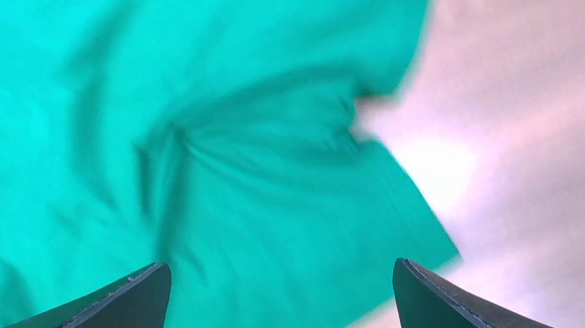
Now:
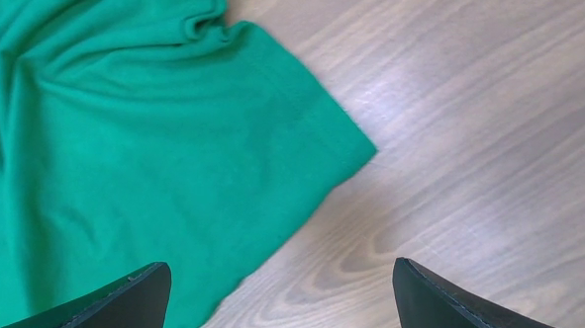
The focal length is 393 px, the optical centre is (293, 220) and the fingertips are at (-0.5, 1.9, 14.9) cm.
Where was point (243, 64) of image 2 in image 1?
[363, 170]
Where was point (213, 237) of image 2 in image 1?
[307, 300]
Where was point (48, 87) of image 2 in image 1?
[196, 153]
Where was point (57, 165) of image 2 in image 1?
[189, 217]
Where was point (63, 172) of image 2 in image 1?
[193, 223]
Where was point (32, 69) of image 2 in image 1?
[186, 136]
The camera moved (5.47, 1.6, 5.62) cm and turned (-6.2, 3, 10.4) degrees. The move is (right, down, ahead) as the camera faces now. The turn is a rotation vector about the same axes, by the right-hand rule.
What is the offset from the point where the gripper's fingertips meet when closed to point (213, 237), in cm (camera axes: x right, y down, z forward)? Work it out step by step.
In image 1: (307, 300)
Lens distortion: small
With the camera's turn undone = (307, 300) rotated by (6.2, -3, -10.4) degrees = (297, 255)
Parallax in x = 297 - 213 = 84 px
Pixels from centre = 297 - 293 = 4 px
Depth = (focal length * move right - pixels from centre * move ahead) / parallax = (393 * 5.47 - 4 * 5.62) / 84 = (2149.71 - 22.48) / 84 = 2127.23 / 84 = 25.3 cm
Right of the camera = (x - centre x) * depth / focal length = (213 - 293) * 25.3 / 393 = -5.2 cm
Down from the camera = (y - centre y) * depth / focal length = (237 - 220) * 25.3 / 393 = 1.1 cm
From the fingertips = (right, down, depth) - fingertips = (-5.2, 1.1, 25.3) - (-0.5, 1.9, 14.9) = (-4.7, -0.8, 10.4) cm
Would the fingertips close on that exact spot? no
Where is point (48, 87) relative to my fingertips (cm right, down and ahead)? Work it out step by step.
In image 1: (196, 153)
Lens distortion: small
With the camera's turn undone = (196, 153) rotated by (6.2, -3, -10.4) degrees = (157, 129)
Parallax in x = 157 - 48 = 109 px
Pixels from centre = 157 - 293 = -136 px
Depth = (focal length * move right - pixels from centre * move ahead) / parallax = (393 * 5.47 - (-136) * 5.62) / 109 = (2149.71 - (-764.32)) / 109 = 2914.03 / 109 = 26.7 cm
Right of the camera ~ -16.9 cm
Down from the camera ~ -9.2 cm
From the fingertips = (right, down, depth) - fingertips = (-16.9, -9.2, 26.7) - (-0.5, 1.9, 14.9) = (-16.4, -11.1, 11.8) cm
Would the fingertips close on that exact spot? no
